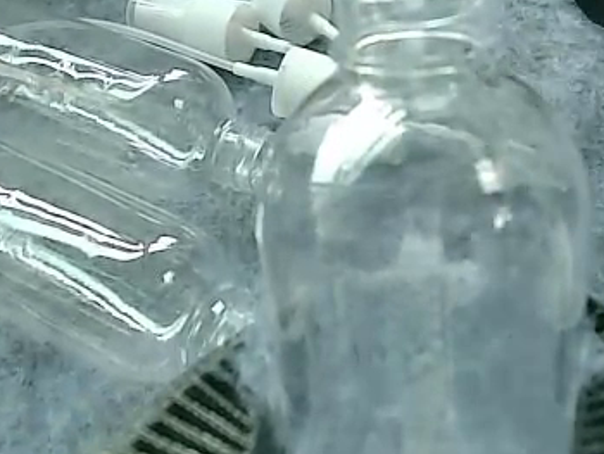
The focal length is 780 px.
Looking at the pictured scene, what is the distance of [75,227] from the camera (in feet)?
0.773

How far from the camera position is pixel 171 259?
226 millimetres

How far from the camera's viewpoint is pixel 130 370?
208 millimetres

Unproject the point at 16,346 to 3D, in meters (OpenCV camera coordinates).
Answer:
(-0.075, 0.031, 0.215)

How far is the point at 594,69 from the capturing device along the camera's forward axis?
25.4 centimetres

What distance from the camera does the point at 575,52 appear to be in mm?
259

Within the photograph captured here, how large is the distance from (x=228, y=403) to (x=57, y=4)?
229 millimetres

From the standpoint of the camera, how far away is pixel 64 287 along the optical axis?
0.732 feet

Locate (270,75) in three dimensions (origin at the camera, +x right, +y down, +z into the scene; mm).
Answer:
(-10, -48, 246)

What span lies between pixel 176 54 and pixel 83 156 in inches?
2.01

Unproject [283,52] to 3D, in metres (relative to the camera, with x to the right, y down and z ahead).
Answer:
(-0.006, -0.057, 0.255)

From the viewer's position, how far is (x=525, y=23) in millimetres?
270

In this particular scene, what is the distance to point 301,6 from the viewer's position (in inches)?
10.19

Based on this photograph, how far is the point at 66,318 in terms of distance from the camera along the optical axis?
21.8 centimetres

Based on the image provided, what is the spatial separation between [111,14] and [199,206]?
9.8cm

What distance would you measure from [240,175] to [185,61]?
0.201 feet
